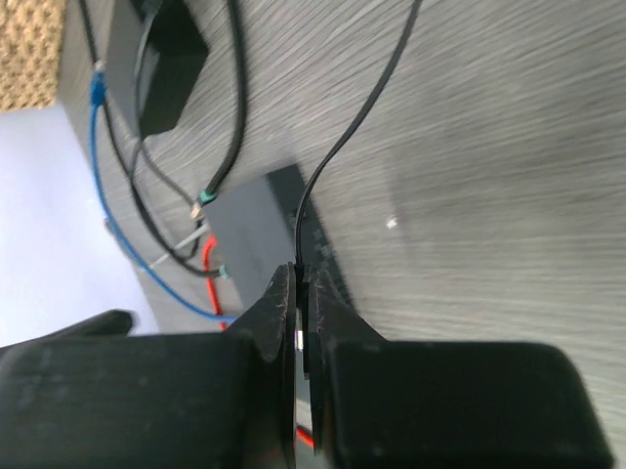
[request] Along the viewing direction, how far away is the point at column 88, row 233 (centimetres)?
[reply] about 68 centimetres
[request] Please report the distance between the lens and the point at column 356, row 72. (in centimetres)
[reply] about 18 centimetres
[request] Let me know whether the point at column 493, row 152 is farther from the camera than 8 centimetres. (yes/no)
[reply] yes
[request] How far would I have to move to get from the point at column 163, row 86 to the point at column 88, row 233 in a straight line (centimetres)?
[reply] about 51 centimetres
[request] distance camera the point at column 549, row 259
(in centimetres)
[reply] about 14 centimetres
